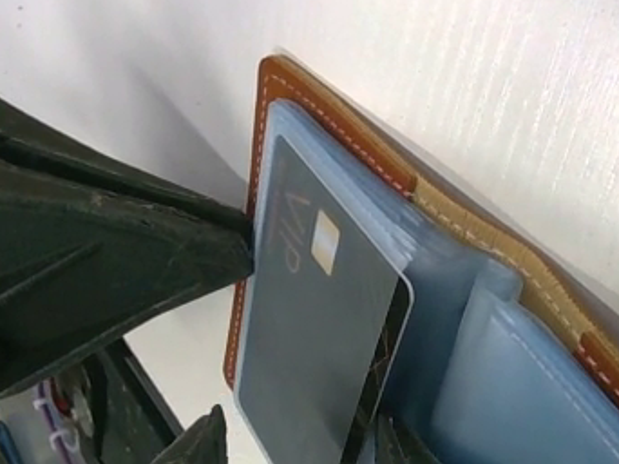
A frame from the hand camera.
If the black card at [330, 305] is tapped gently on its left side as the camera sees it, so it shifts a bit, are the wallet at [507, 377] and the black card at [330, 305] closer together or further apart afterwards?
Options: further apart | closer together
closer together

If someone behind the camera can't find the wallet at [507, 377], should I say check to the right or left of the black card at [330, 305]?
Options: left | right
right

If the gripper ignored the item closer to the image's bottom edge, which of the black card at [330, 305] or the wallet at [507, 377] would it pick?
Options: the wallet | the black card
the black card

